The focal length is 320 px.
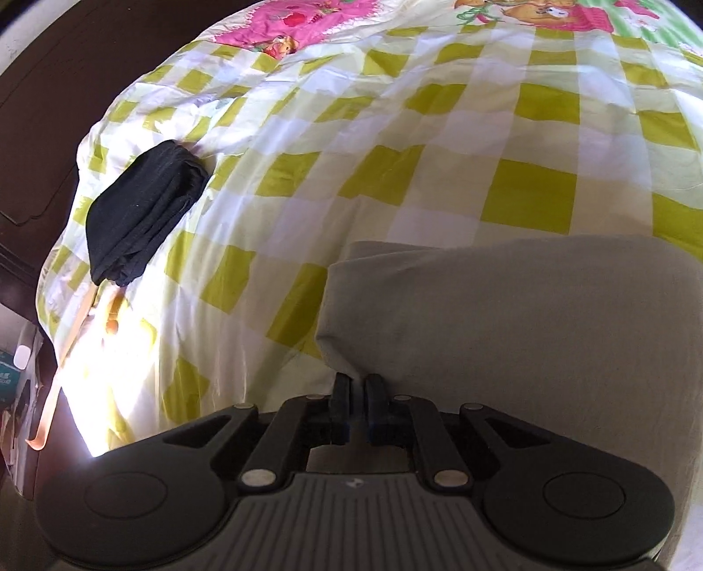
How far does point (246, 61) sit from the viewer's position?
20.10 inches

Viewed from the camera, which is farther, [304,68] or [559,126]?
[304,68]

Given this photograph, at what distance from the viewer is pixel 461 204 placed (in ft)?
0.621

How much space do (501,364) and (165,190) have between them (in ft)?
1.334

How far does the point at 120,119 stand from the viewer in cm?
44.1

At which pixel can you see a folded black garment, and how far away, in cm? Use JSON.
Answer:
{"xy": [140, 219], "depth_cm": 34.4}

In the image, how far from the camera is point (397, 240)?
20.0 centimetres

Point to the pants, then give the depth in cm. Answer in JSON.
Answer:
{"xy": [527, 330], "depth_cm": 10.6}

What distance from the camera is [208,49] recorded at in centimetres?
49.3

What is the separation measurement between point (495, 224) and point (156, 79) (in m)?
0.703

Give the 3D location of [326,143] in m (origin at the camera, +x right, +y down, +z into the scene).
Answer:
(-0.026, -0.154, 0.286)

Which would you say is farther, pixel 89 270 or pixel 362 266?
pixel 89 270

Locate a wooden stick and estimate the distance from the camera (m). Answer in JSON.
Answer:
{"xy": [74, 333], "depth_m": 0.391}

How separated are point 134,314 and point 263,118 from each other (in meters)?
0.303

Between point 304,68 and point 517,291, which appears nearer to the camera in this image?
point 517,291

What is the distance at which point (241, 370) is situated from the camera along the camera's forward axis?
0.220m

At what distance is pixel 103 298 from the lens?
389mm

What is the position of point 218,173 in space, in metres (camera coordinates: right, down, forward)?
(-0.164, -0.159, 0.348)

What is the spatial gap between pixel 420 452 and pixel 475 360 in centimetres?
5.6

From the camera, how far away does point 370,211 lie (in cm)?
21.6
